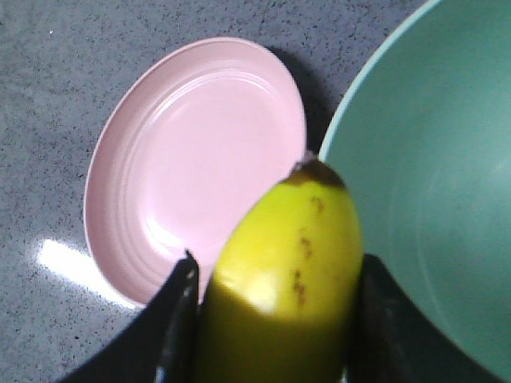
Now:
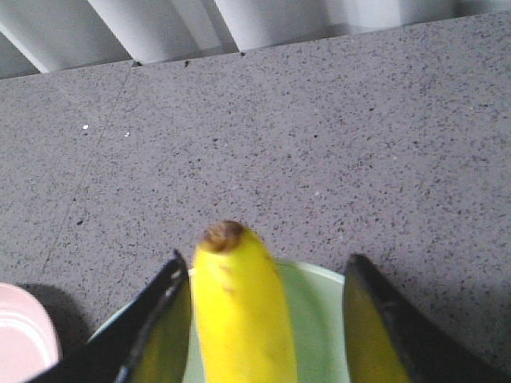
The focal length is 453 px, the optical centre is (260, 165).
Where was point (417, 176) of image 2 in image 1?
out of view
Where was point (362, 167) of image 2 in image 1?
out of view
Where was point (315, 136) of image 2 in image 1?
out of view
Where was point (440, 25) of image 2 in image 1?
out of view
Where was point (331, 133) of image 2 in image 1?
out of view
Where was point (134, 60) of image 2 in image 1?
out of view
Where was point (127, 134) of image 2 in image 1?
out of view
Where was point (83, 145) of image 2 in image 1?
out of view
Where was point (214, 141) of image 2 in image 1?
out of view
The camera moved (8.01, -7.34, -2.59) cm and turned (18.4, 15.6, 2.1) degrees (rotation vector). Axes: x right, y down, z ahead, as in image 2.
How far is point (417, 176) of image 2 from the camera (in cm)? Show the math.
Same point in image 1: out of view, so can't triangulate
Depth ~ 31.4 cm
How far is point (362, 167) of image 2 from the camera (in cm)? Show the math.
Same point in image 1: out of view, so can't triangulate
Depth ~ 33.3 cm
